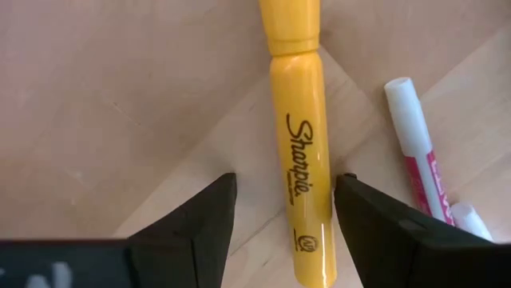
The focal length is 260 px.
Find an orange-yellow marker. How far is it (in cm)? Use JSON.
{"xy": [303, 152], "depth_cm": 8.4}
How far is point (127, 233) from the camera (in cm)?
10.9
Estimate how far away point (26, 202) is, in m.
0.104
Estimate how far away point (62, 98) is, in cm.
8.9
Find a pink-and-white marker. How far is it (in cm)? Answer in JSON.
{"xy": [419, 152], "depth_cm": 9.3}
